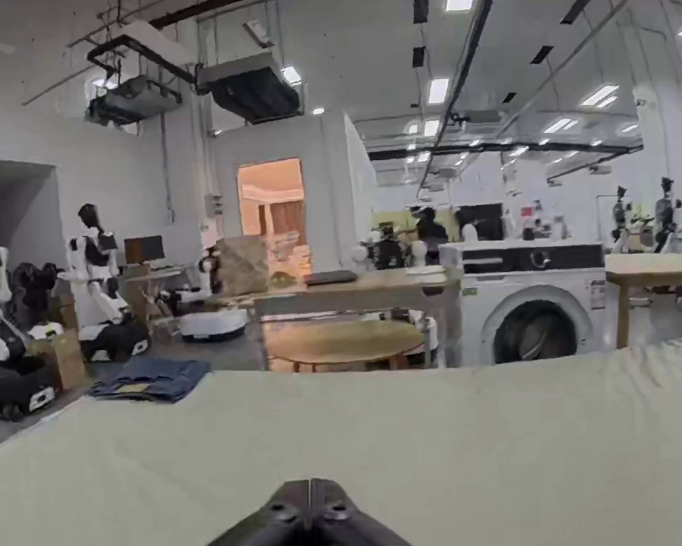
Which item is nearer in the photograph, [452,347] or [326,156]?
[452,347]

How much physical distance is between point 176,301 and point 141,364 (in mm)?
3151

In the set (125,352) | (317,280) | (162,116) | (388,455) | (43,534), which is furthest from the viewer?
(162,116)

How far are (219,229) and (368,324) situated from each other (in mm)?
4865

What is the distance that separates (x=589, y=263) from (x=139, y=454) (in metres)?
1.477

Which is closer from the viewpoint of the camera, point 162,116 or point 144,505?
point 144,505

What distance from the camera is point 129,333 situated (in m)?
3.165

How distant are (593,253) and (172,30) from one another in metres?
6.586

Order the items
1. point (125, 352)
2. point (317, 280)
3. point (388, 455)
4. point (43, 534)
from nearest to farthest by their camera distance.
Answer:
point (43, 534) < point (388, 455) < point (317, 280) < point (125, 352)

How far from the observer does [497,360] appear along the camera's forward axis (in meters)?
1.341

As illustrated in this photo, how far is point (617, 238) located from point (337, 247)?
15.622 ft

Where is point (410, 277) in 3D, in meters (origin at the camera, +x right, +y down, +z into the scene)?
(0.290, 0.016, 1.606)

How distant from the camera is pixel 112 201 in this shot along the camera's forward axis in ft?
15.804

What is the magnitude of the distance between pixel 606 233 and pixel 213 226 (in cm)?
686.7

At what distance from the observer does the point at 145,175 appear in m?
5.605

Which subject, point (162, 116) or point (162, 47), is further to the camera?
point (162, 116)

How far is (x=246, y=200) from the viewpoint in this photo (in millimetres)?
6875

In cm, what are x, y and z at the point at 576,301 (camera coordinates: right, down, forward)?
(86.9, 8.3, 126.0)

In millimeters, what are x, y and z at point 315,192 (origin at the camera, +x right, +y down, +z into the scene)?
(-408, -1324, 6265)

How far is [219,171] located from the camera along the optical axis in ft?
20.776

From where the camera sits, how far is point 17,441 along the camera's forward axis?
21.42 inches

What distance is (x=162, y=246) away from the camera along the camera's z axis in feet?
17.769

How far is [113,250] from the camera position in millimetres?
3307
